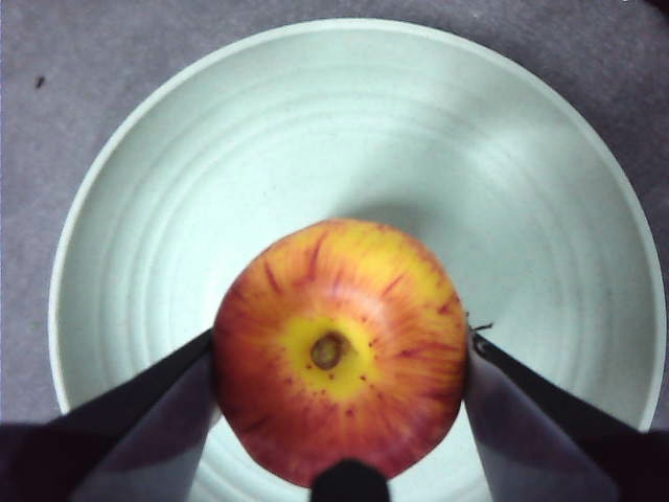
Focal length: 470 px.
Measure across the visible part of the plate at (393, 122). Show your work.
Physical span ~ 18.5 cm
Opposite edges: (70, 210), (648, 228)
Span in the image = sqrt((648 - 70)**2 + (228 - 210)**2) = 578 px
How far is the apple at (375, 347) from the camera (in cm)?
11.2
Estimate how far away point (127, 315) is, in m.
0.168
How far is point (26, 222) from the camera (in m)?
0.182
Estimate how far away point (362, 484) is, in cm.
6.4
